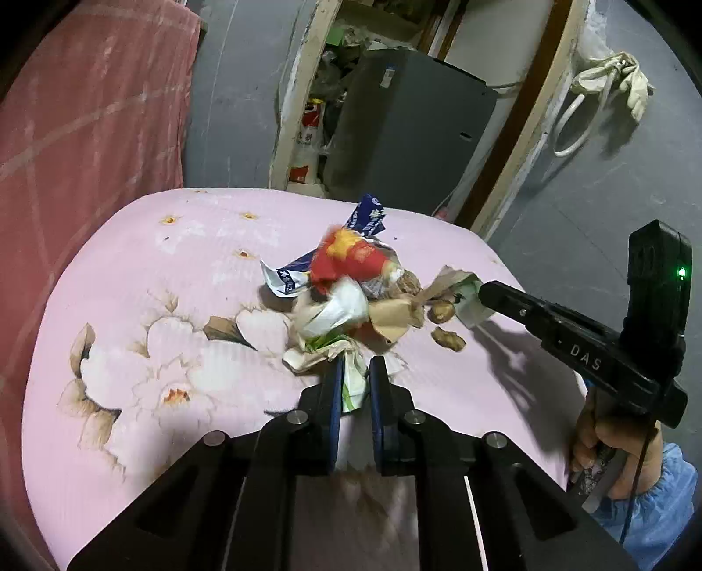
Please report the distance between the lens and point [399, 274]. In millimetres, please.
Roughly 145 millimetres from the viewpoint.
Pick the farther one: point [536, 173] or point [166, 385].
Point [536, 173], I'd say.
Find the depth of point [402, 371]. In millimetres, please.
It's 143 millimetres away.
